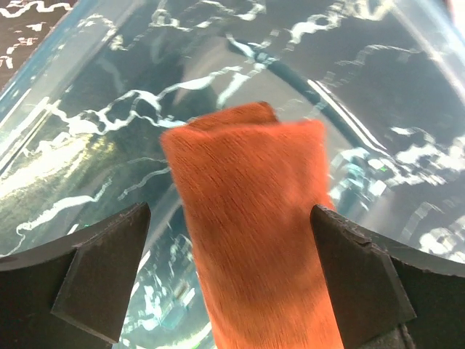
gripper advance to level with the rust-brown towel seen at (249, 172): 1.0 centimetres
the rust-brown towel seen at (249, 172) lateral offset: 1.0 centimetres to the right
